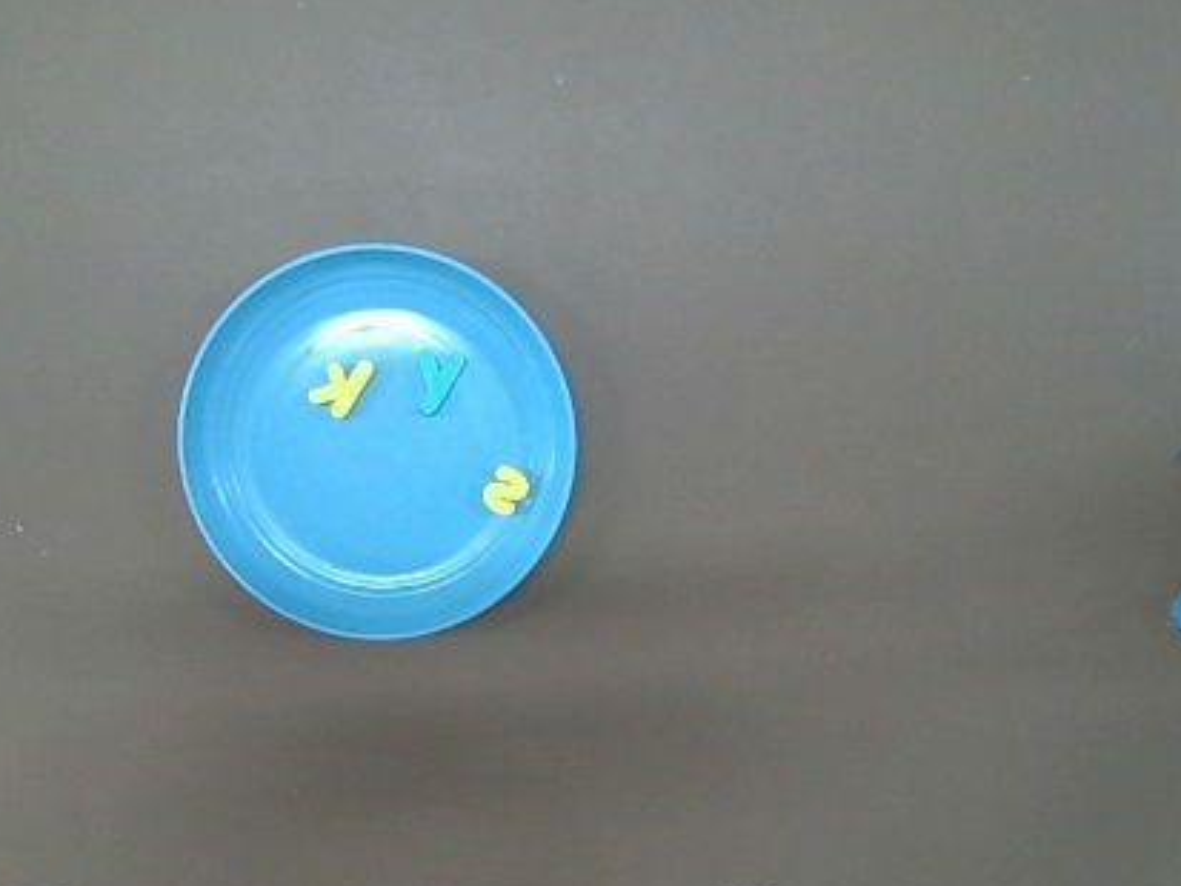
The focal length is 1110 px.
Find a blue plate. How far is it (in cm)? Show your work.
Pixel: (378, 432)
Opposite edges: (236, 300), (517, 581)
Apparent size = √((517 − 236)² + (581 − 300)²) = 397 px
Real size ≈ 19.8 cm
Distance = focal length × real size ÷ apparent size = 1110 × 19.8 ÷ 397 = 55.4 cm
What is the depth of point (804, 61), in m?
0.55
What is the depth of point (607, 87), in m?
0.55
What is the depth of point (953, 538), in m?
0.58
